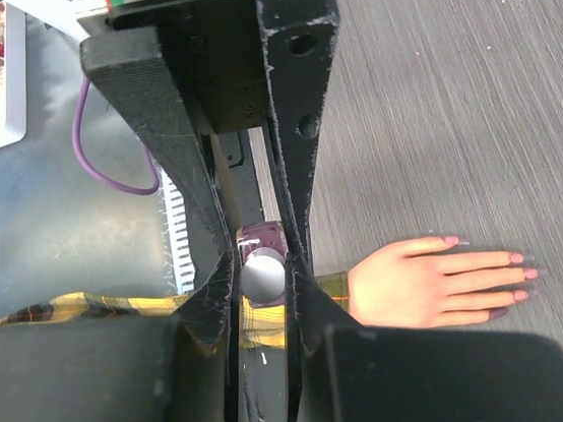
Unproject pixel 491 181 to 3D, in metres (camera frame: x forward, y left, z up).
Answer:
(0.402, -0.212, 0.030)

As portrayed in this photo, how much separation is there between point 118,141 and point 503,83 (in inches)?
19.07

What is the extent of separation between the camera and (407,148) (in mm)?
434

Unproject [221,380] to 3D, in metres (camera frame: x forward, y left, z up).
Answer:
(0.060, 0.009, -0.026)

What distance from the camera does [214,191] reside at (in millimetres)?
149

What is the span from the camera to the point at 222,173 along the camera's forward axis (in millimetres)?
165

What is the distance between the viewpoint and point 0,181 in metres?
0.618

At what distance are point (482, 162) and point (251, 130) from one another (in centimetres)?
26.4

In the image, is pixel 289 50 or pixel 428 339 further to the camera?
pixel 289 50

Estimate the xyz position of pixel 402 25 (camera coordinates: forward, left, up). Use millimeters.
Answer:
(462, -141, 215)

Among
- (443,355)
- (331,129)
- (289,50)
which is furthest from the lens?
(331,129)

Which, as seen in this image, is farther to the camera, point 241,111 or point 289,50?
point 241,111

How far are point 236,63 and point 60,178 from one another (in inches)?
21.31

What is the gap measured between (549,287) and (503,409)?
41.5 centimetres

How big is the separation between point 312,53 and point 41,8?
1.109 feet

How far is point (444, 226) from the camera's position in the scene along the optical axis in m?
0.408

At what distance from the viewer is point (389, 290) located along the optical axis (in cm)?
37.9

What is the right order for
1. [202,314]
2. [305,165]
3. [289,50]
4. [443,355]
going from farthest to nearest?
[305,165], [289,50], [202,314], [443,355]

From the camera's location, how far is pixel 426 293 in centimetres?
37.3

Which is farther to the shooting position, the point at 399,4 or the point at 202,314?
the point at 399,4

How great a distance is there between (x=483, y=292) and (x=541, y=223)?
0.087m

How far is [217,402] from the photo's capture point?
6.0 cm

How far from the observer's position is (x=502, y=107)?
41.2 centimetres
